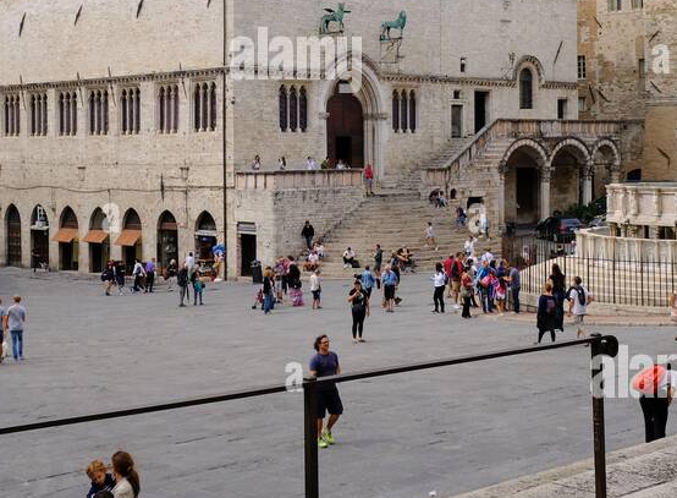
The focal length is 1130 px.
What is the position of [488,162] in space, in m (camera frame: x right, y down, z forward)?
(5.83, -3.40, 44.16)

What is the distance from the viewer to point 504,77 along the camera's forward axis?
48837 millimetres

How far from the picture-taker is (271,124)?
40440 mm

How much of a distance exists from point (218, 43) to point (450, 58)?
11202 mm

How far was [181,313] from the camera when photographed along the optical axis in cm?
3091

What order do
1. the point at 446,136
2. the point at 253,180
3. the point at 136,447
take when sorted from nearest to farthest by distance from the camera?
the point at 136,447, the point at 253,180, the point at 446,136

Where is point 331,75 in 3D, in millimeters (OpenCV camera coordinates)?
(-251, -6542, 42203)

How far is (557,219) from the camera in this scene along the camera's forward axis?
43602mm

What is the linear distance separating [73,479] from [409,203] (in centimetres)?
2942

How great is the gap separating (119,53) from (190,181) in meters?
6.70

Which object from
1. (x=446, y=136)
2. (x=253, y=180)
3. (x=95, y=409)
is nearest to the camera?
(x=95, y=409)

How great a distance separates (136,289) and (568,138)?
1929 centimetres

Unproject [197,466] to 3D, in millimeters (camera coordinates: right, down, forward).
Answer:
(-1558, 2368, 12710)

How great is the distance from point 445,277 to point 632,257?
458cm

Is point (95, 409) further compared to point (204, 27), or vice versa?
point (204, 27)

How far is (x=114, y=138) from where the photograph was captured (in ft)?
146

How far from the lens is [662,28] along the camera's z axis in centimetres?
5358

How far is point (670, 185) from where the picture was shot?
90.8ft

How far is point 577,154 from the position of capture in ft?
159

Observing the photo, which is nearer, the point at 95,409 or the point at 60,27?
the point at 95,409

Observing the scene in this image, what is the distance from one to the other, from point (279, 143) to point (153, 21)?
23.5 ft

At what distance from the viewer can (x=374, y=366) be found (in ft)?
67.1

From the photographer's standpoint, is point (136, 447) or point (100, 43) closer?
point (136, 447)
